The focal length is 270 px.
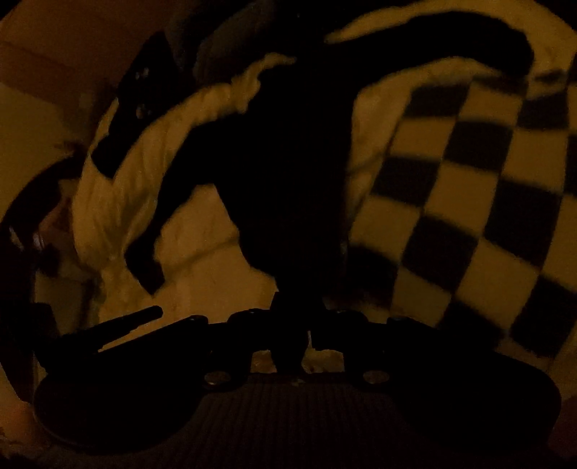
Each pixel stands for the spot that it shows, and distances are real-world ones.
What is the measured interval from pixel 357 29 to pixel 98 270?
3.295ft

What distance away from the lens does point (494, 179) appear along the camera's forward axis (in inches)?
6.11

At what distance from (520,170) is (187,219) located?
53.4 cm

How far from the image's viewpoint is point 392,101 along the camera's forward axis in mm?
291

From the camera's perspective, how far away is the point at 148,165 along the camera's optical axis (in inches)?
21.66

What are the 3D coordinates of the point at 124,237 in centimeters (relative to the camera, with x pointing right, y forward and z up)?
(-45.1, 63.9, 0.9)

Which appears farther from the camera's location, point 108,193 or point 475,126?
point 108,193

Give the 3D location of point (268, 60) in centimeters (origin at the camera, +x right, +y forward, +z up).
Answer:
(-4.3, 42.1, 33.0)

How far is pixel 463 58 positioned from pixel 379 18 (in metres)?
0.136

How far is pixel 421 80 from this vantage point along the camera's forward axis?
266 millimetres

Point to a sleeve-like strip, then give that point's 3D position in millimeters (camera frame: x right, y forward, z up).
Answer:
[152,260], at (-346, 612, -47)

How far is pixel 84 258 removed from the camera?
752 millimetres

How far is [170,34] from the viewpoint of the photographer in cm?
48.3

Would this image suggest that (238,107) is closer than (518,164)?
No

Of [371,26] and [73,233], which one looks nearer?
[371,26]

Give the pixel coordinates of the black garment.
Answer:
(289, 162)

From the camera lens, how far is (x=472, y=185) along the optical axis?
0.554ft

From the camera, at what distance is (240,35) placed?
1.217 feet

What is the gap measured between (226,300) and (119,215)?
41.0 cm
